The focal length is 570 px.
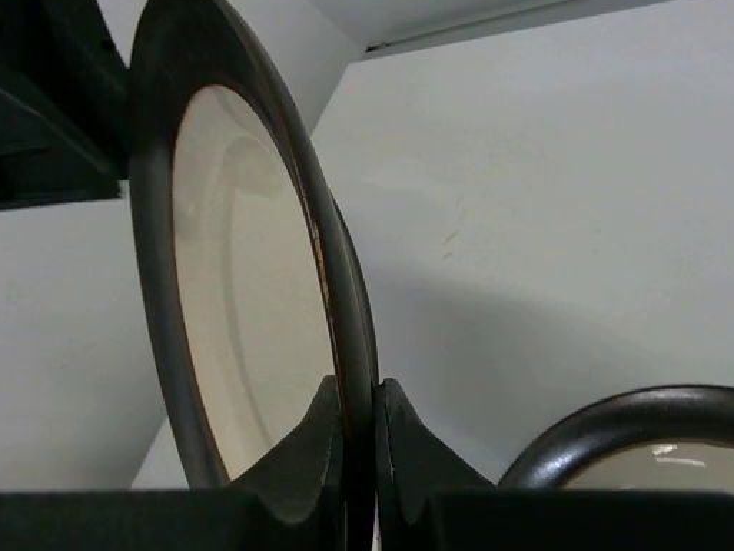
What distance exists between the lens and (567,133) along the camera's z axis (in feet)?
1.435

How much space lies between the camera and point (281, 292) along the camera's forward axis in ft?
0.660

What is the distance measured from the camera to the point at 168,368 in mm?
276

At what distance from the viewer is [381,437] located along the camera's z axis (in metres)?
0.102

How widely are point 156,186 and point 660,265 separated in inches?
11.14

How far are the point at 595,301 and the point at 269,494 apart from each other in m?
0.322

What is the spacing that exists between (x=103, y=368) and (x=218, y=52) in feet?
2.265

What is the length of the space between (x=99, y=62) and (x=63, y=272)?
52.6 cm

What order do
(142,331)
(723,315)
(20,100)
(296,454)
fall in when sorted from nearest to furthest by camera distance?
(296,454) → (20,100) → (723,315) → (142,331)

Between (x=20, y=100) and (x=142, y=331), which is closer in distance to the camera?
(x=20, y=100)

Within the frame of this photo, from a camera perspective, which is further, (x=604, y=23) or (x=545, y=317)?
(x=604, y=23)

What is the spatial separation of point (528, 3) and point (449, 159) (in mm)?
190

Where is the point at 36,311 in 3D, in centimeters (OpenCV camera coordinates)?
(-41.4, 4.5, 70.1)

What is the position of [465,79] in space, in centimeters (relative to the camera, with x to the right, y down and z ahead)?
(9.8, -19.5, 57.0)

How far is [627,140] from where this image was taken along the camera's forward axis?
39.4cm

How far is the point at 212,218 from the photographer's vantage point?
233mm

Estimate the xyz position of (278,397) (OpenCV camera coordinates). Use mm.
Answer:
(-34, 47, 214)

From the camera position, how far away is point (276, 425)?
0.710ft

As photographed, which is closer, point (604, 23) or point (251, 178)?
point (251, 178)

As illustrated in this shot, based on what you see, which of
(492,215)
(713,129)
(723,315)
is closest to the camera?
(723,315)

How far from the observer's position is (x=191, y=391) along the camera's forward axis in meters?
0.269

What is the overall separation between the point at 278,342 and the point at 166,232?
3.65 inches

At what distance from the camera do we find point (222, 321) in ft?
0.803
